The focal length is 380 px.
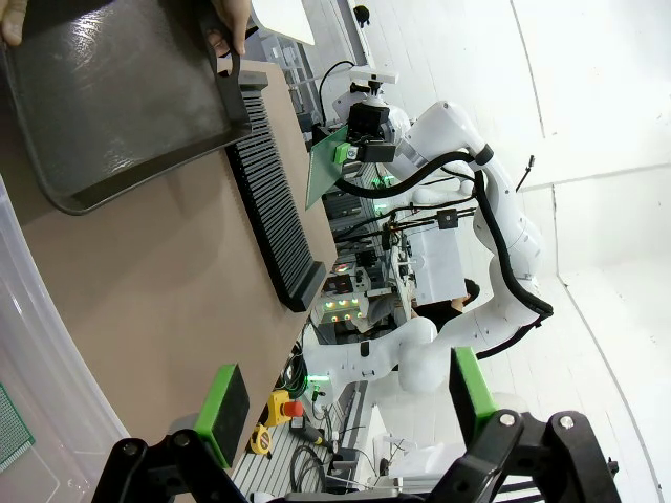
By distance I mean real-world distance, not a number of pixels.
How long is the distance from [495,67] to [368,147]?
13.213ft

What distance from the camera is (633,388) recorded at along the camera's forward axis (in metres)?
2.707

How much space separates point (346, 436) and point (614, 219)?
184.07 inches

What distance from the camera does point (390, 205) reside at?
270.7 centimetres

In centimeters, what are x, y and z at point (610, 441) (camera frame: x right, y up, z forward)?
(238.9, -160.1, 239.3)

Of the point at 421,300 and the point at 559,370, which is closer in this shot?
the point at 421,300

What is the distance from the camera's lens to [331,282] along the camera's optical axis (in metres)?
3.084

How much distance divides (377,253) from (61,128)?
255.1 cm

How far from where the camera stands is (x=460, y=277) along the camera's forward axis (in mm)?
2594

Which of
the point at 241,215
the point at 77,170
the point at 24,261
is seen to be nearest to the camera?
the point at 24,261

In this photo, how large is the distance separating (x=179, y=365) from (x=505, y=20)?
4.475 m

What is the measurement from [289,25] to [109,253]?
1063 millimetres

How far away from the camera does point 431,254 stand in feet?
8.998

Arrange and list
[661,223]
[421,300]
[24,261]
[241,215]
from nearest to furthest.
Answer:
[24,261] < [241,215] < [421,300] < [661,223]

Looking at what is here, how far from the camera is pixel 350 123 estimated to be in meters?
0.575

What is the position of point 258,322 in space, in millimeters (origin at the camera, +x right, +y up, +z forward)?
(-135, -115, 654)

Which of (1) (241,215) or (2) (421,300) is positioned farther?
(2) (421,300)

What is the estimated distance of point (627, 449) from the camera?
2.240 m

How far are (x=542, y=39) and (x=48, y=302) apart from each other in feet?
15.346

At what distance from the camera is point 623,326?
3.409 meters

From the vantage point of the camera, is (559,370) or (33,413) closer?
(33,413)

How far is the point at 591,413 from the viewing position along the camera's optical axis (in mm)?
2746

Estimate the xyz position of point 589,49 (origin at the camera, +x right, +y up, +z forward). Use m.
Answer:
(2.906, 2.367, 3.177)
